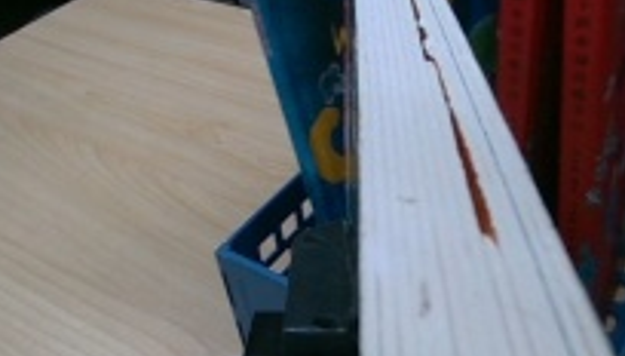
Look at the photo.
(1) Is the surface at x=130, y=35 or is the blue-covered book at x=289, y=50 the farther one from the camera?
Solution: surface at x=130, y=35
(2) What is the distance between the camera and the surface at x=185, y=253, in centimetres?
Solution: 42.4
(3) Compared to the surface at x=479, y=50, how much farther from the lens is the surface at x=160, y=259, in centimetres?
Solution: 6.0
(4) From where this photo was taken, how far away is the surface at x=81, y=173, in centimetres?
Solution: 50.0
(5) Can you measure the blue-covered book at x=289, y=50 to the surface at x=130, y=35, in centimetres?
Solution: 45.0
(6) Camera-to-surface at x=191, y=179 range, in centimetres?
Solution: 48.0
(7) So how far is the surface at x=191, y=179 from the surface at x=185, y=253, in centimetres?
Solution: 7.3
